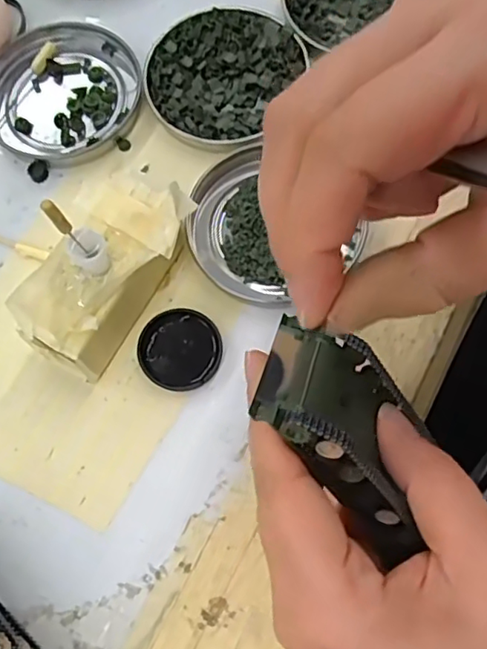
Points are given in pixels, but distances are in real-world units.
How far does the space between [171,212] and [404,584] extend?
0.16 metres

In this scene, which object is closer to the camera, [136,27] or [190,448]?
[190,448]

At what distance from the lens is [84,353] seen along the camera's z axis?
0.23 meters

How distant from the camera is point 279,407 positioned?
0.555 ft

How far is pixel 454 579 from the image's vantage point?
0.17m

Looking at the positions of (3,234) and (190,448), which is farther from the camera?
(3,234)

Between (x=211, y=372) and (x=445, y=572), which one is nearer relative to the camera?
(x=445, y=572)

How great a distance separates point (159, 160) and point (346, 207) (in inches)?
7.11

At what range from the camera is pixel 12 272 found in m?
0.27

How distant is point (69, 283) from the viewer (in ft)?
0.76

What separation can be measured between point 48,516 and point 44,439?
1.28 inches

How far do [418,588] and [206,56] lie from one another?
0.26 m

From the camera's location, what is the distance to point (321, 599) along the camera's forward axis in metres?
0.15

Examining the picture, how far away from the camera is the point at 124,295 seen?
0.24 meters

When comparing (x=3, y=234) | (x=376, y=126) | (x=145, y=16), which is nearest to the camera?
(x=376, y=126)

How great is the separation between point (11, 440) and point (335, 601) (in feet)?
0.52

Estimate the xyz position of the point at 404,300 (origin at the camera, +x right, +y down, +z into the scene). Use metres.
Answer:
(0.039, -0.006, 0.146)

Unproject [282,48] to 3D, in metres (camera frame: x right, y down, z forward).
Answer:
(0.019, -0.134, 0.300)

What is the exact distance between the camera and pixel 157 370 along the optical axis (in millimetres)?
252

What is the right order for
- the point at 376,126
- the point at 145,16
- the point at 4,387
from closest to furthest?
the point at 376,126, the point at 4,387, the point at 145,16

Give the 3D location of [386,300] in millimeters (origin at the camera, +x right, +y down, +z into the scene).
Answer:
(35, -6, 145)

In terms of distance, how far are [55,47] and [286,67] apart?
12.1cm

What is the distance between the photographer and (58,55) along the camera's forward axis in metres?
0.32
